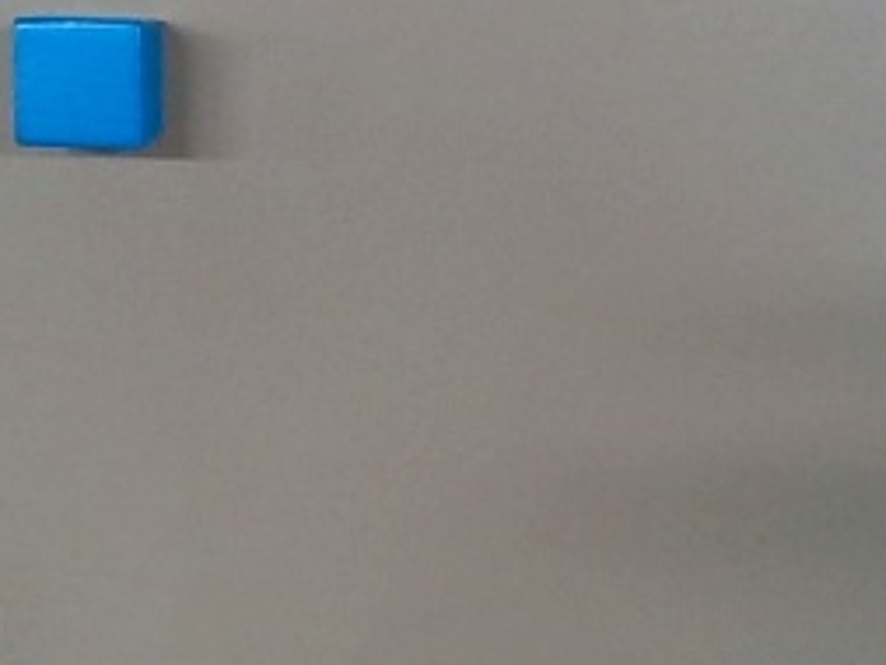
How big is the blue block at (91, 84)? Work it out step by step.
True size ≈ 5.6 cm
Edges: (15, 84), (162, 84)
Size in pixels = 162 - 15 = 147 px
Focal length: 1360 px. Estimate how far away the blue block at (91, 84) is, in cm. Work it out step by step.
Distance = focal length · true size / size in pixels = 1360 · 5.6 / 147 = 51.8 cm
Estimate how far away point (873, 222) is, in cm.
57.8
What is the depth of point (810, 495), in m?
0.60
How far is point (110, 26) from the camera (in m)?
0.52
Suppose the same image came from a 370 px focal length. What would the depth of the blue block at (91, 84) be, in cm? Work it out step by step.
Distance = focal length · true size / size in pixels = 370 · 5.6 / 147 = 14.1 cm
